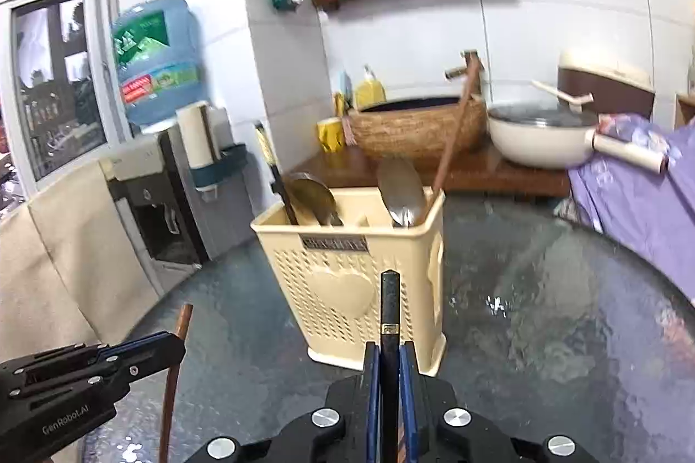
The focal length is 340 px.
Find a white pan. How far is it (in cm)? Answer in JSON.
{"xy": [532, 135], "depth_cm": 64.9}
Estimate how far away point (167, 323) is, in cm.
42.3
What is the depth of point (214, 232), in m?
0.939
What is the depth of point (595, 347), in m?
0.289
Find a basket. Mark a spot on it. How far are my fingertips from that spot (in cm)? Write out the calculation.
Where the fingertips would meet: pixel (389, 357), depth ≈ 12.9 cm
Basket: pixel (327, 269), depth ≈ 25.4 cm
Forward = object depth - fingertip depth = 25.4 - 12.9 = 12.5 cm
Right of the fingertips ≈ -4.6 cm
Down from the fingertips ≈ -3.2 cm
Distance = sqrt(forward^2 + right^2 + down^2) = sqrt(12.5^2 + (-4.6)^2 + (-3.2)^2) = 13.7 cm
